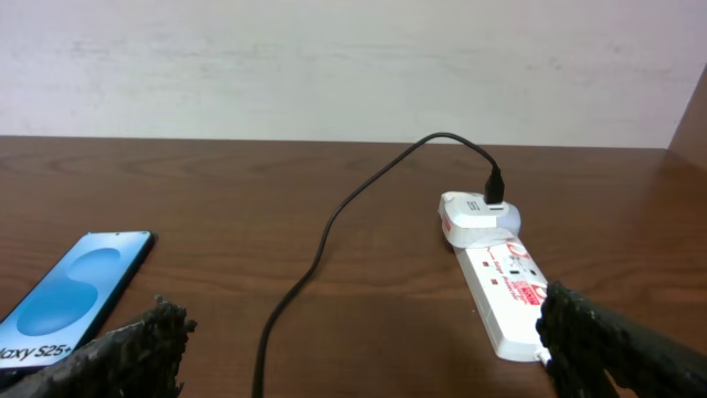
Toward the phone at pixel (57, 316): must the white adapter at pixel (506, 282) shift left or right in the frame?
left
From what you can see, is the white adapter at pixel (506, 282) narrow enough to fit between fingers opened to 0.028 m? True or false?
false
